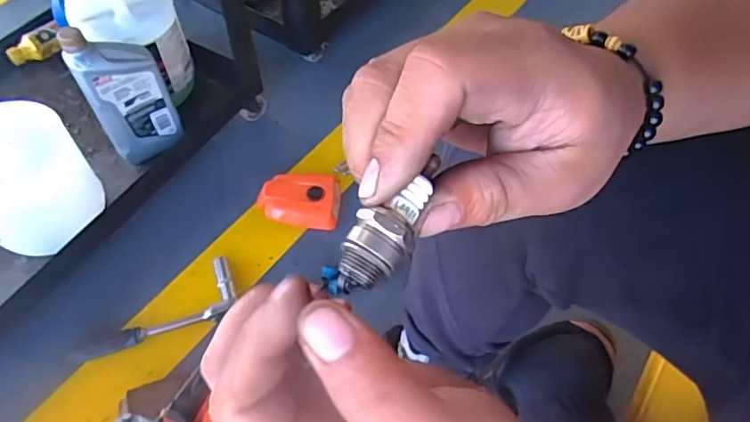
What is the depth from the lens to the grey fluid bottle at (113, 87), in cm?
82.0
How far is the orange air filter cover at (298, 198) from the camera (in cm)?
91.5
